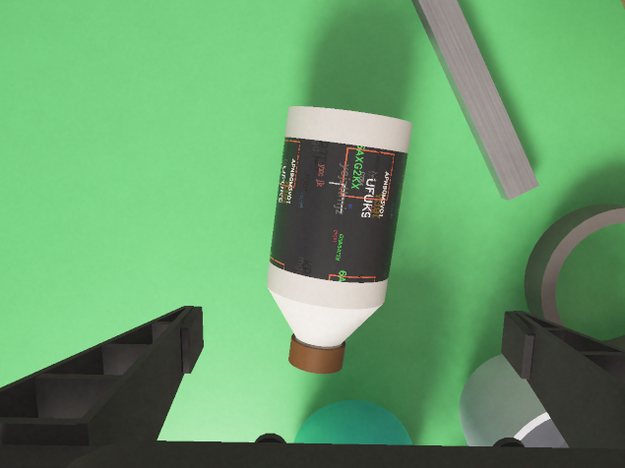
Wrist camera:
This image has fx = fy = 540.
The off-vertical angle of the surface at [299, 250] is 58°.
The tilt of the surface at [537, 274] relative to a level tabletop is 90°.
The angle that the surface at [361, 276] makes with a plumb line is 63°.
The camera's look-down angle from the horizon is 82°.
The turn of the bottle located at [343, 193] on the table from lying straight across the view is 82°.
